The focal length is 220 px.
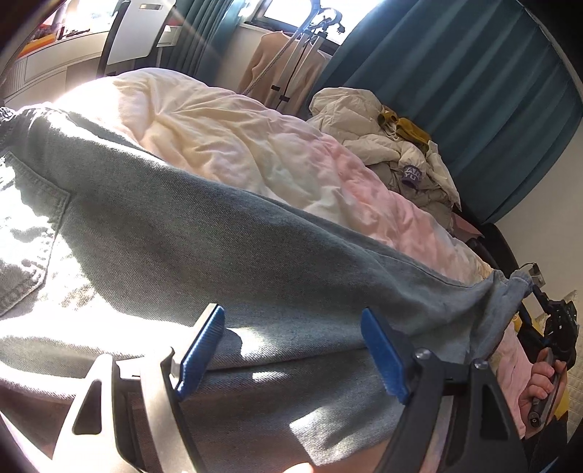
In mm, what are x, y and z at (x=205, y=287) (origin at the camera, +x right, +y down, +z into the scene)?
(-54, 25, 133)

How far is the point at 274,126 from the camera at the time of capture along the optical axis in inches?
13.45

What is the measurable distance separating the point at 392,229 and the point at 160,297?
0.328 m

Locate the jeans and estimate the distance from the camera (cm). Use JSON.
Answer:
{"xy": [182, 240], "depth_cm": 13.2}

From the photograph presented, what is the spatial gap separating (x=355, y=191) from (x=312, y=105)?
2.518ft

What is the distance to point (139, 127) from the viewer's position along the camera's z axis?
8.44 inches

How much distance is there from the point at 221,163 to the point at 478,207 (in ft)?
6.267

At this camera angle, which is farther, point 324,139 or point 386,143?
point 386,143

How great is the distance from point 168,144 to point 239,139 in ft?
0.331

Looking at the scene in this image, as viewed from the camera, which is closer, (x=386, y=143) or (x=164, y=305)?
(x=164, y=305)

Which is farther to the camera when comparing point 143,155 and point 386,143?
point 386,143

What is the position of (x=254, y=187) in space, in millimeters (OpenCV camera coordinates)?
(-42, -71, 256)

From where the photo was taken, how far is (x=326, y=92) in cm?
81.5

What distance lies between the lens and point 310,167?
0.319 meters

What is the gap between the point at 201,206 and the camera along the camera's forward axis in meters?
0.137

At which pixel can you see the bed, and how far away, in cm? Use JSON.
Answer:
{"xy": [226, 135], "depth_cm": 27.2}

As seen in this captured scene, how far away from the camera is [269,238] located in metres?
0.148

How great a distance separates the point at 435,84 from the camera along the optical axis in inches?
32.54

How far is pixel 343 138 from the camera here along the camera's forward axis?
2.620 ft
